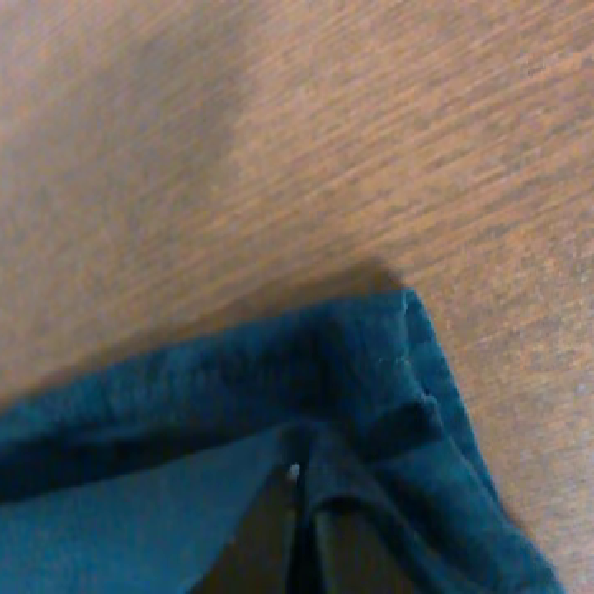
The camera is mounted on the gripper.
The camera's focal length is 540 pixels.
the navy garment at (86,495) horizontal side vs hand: left
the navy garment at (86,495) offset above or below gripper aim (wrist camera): down by 6cm
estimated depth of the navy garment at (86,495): 17cm
